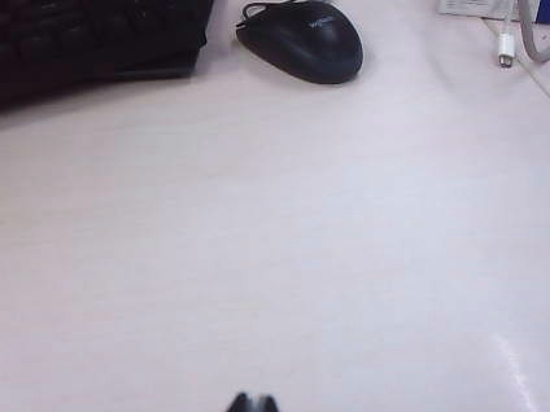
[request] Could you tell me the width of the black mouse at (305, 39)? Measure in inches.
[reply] 2.3
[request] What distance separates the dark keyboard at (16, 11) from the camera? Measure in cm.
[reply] 39.8
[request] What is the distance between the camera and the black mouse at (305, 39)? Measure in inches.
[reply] 15.5
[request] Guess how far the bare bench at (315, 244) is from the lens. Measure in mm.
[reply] 286
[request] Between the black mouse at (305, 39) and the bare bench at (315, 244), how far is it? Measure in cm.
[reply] 16.4
